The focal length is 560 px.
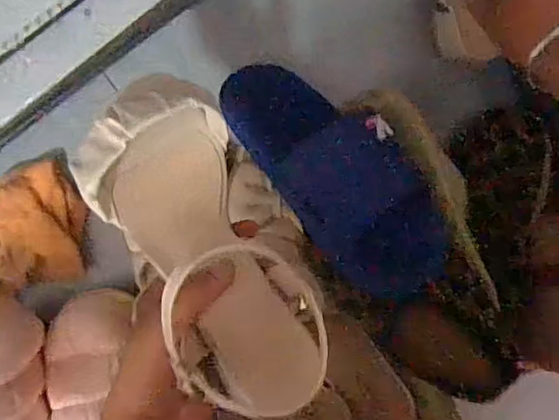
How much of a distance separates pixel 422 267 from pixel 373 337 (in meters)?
0.084

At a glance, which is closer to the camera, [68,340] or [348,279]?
[348,279]

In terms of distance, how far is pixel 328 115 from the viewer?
54.5 cm

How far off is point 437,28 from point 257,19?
0.184 m

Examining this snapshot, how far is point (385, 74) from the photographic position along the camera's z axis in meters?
0.594

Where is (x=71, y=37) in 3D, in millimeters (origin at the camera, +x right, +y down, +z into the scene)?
(-199, -165, 542)

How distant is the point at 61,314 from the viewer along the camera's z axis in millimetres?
580

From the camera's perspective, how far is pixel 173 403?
1.107 feet

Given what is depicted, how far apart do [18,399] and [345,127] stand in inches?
15.71

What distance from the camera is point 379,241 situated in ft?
1.766

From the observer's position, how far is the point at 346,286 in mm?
528

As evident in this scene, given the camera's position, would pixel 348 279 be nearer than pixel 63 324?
Yes

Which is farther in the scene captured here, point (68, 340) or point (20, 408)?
point (68, 340)

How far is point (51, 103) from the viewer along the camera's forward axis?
0.562 metres

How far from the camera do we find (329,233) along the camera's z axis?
532 mm

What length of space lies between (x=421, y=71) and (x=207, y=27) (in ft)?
0.740

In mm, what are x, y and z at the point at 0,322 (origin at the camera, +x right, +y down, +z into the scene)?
(-256, 103, 520)

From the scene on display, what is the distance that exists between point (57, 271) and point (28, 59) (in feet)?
0.693

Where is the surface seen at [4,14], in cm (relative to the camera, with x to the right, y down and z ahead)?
(-17.8, -12.6, 36.7)

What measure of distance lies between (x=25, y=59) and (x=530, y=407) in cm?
74.0

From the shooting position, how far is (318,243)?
0.529 metres
